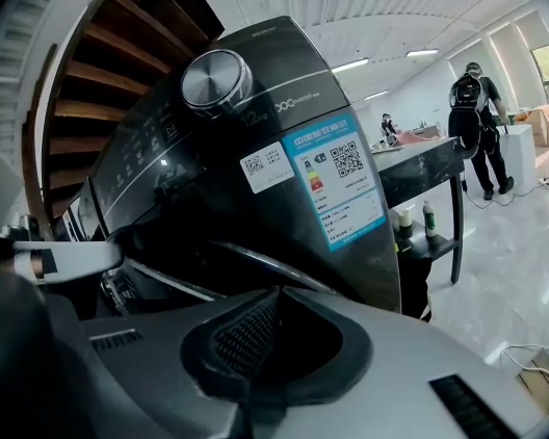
* **camera-to-spot at x=415, y=153 distance (millimetres):** 443
* **depth at the spot at x=366, y=290 (millimetres):** 155
* **camera proximity the spot at x=262, y=72 vs the spot at x=375, y=259:** spot at x=262, y=72
* **the spot at x=307, y=166 camera distance (millimetres):** 126
* **the spot at x=149, y=110 distance to camera (millimetres):** 126
* **the spot at x=342, y=146 depth from viewpoint (millimetres):** 119
